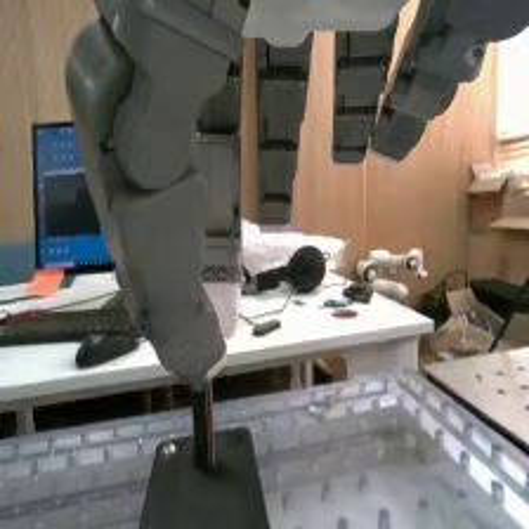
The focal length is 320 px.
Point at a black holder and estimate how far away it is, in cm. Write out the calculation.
Position in the image: (206, 490)
Edges: (149, 478), (258, 478)
Size in the image = 258 − 149 = 109 px
True size ≈ 7.0 cm
Depth = focal length × true size ÷ size in the image = 320 × 7.0 ÷ 109 = 20.6 cm
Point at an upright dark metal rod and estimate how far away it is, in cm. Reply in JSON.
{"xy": [204, 428], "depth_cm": 20.9}
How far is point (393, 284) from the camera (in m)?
2.460
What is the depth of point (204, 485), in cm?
19.7
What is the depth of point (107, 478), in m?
0.222
